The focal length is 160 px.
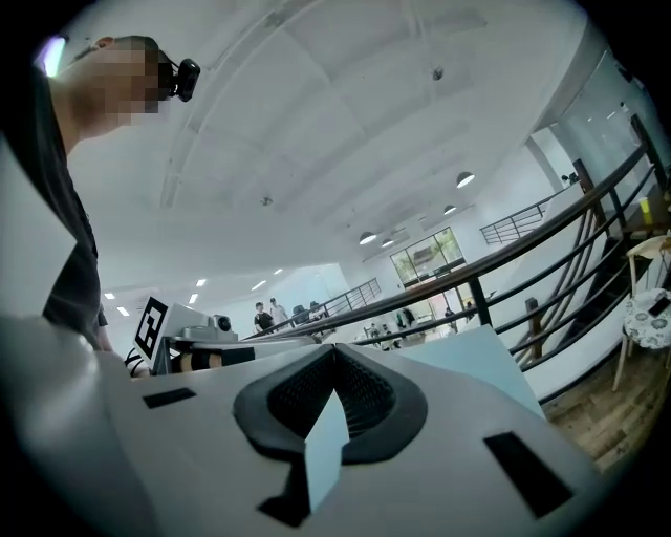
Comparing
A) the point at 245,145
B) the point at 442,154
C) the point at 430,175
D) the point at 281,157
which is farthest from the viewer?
the point at 430,175

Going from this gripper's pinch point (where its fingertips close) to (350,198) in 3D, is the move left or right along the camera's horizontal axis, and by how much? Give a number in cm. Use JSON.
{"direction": "right", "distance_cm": 47.5}

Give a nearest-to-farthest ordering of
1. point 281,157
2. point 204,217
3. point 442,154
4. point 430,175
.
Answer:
point 281,157 < point 204,217 < point 442,154 < point 430,175

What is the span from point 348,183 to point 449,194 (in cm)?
428.6

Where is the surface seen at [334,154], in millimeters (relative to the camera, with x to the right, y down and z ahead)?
(13, -2322, 2865)

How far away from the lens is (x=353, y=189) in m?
4.056

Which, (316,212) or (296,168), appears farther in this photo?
(316,212)

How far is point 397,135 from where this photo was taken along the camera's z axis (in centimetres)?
276.3

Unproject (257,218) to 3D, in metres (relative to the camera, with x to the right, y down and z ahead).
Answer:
(-1.867, -1.184, 3.543)

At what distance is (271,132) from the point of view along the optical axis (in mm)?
1898

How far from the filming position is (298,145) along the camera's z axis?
234.1 cm

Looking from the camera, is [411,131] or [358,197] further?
[358,197]

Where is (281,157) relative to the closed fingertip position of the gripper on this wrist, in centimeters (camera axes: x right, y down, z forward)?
(-94.5, -202.9, 234.3)

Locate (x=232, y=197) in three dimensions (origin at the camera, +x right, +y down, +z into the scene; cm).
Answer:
(-206.9, -141.5, 274.2)

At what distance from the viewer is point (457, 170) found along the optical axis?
12.889ft

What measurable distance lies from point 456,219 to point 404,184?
3.336 m

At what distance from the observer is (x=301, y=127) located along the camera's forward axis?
202.0 cm

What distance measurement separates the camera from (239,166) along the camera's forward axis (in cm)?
219.5

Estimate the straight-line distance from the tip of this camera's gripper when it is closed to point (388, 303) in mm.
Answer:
901

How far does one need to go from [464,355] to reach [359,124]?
3.491 m

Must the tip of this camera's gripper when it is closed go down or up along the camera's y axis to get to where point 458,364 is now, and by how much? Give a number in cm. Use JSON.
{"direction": "down", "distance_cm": 31.8}

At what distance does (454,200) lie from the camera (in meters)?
5.098

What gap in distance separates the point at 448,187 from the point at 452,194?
51.0 cm

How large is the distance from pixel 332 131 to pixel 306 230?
8.987 ft

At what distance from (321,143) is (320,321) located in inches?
118.20

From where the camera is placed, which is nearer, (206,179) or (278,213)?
(206,179)

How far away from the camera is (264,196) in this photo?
2.292 metres
